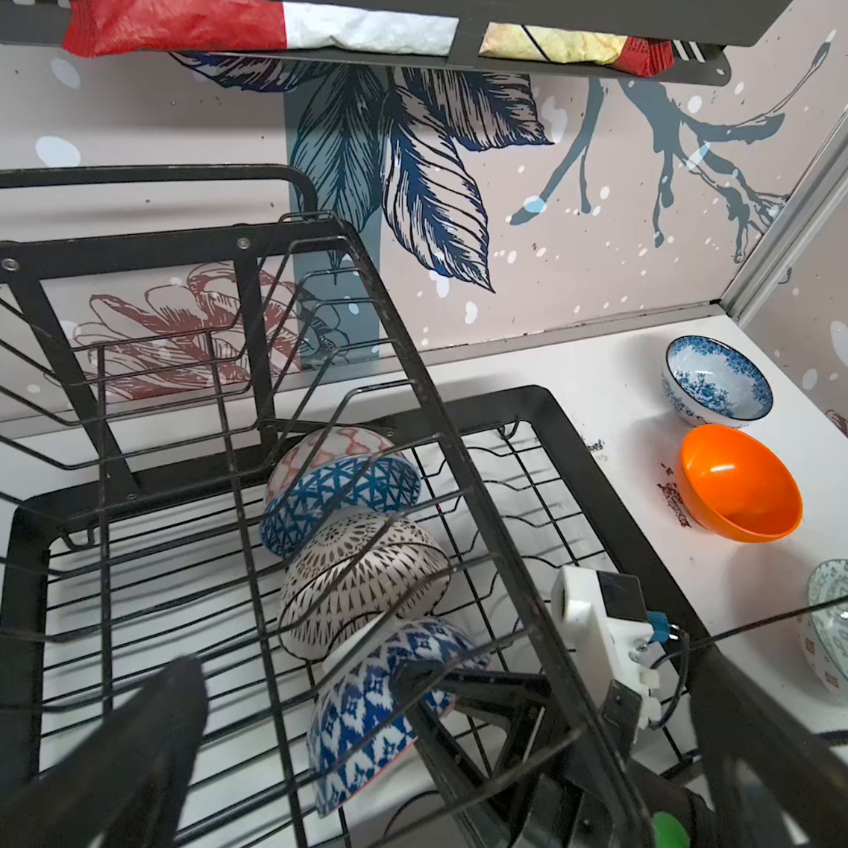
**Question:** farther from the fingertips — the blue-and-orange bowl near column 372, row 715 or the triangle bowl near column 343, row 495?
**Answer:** The triangle bowl.

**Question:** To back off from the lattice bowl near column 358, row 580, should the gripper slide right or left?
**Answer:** Right.

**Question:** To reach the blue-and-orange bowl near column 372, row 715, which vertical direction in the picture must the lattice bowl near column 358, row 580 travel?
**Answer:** Down.

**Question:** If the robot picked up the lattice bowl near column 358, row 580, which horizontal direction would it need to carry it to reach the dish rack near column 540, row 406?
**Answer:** Right.

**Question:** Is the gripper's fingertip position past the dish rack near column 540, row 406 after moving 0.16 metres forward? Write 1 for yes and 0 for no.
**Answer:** 0

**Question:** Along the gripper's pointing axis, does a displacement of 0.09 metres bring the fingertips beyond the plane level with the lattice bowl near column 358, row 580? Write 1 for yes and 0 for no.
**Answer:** 0

